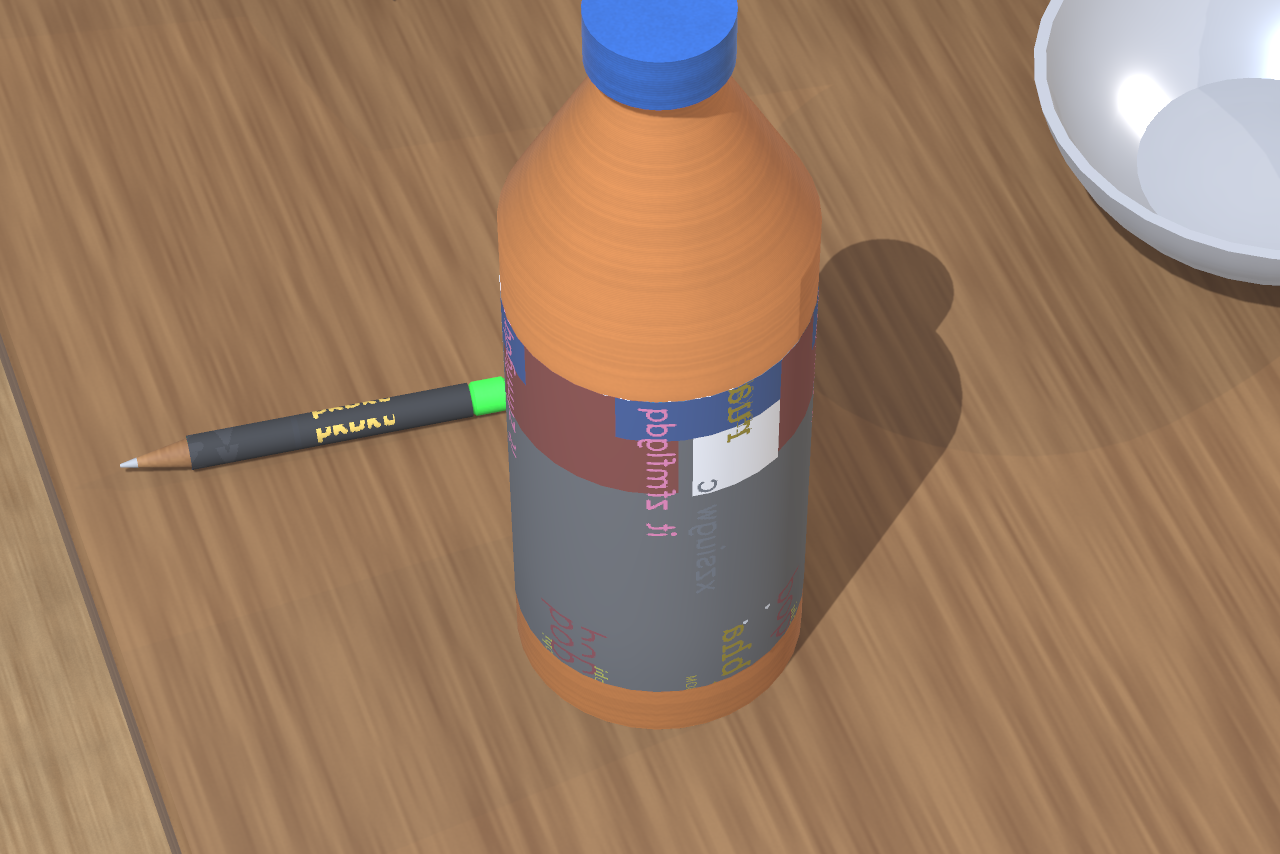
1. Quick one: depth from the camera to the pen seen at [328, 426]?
approx. 0.888 meters
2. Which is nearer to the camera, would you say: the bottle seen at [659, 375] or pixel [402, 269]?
the bottle seen at [659, 375]
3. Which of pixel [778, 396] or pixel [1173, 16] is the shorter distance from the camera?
pixel [778, 396]
